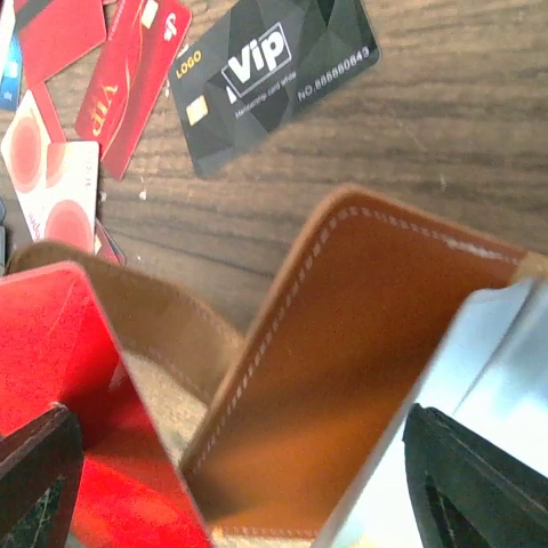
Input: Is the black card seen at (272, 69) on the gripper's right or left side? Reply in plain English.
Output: To center on the black card seen at (272, 69), the arm must translate right.
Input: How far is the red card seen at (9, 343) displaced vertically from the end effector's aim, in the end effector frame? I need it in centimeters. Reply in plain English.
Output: For the arm to point straight at the red card seen at (9, 343), its up/down shift in the gripper's own frame is 2.2 cm up.
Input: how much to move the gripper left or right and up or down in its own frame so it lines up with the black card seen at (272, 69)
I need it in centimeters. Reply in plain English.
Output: The in-plane displacement from the gripper axis to the black card seen at (272, 69) amounts to 1.0 cm right and 7.1 cm up.
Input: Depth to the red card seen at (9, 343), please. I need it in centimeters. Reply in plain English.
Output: Seen from the camera, the red card seen at (9, 343) lies at a depth of 8.8 cm.
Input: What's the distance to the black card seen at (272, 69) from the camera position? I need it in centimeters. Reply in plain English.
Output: The depth at the black card seen at (272, 69) is 16.2 cm.
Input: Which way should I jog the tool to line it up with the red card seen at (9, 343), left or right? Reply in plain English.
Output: In the photo, the red card seen at (9, 343) is found to the left of the gripper.
